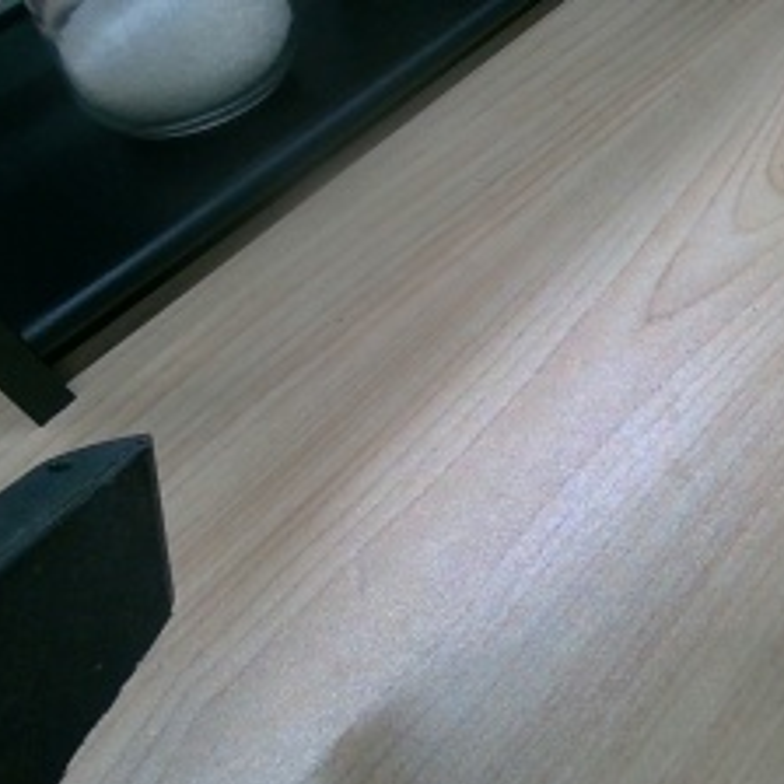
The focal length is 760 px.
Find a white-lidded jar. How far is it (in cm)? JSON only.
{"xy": [176, 61], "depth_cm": 19.2}
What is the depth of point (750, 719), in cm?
10.3
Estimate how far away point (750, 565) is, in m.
0.116
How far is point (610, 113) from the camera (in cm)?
19.5
